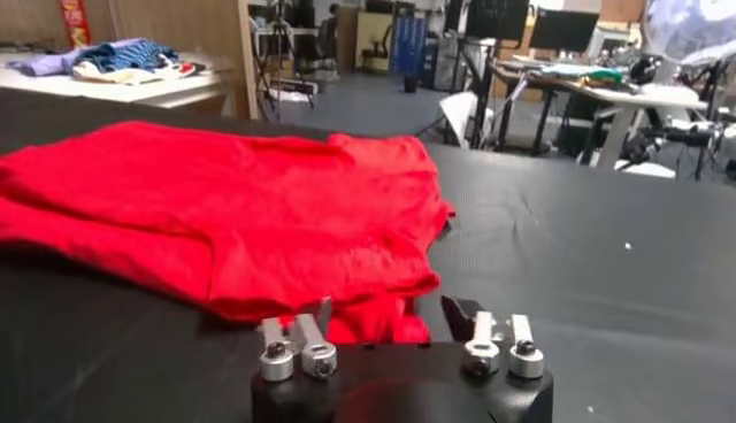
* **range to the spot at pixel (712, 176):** 2720 mm
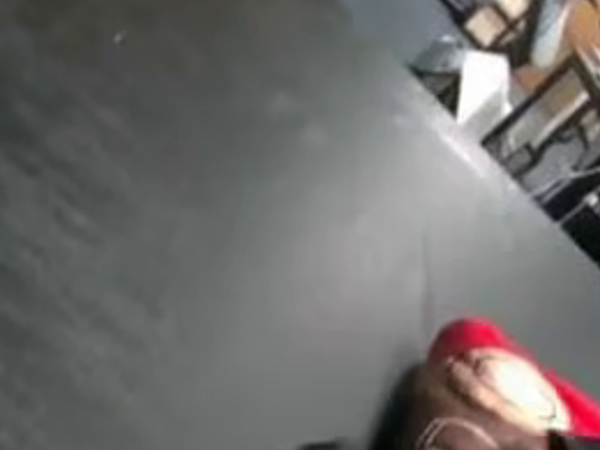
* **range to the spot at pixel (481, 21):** 5820 mm
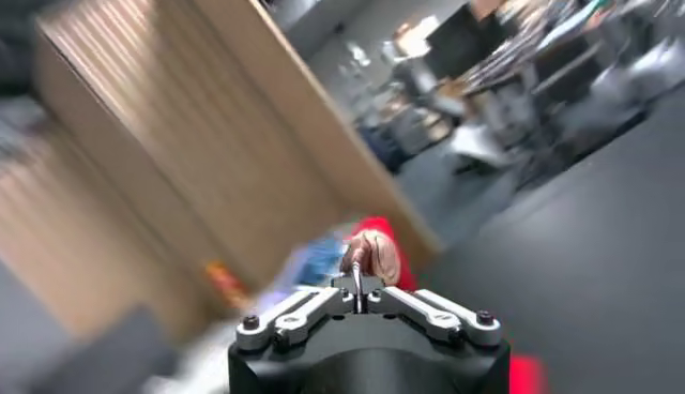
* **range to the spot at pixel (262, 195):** 1439 mm
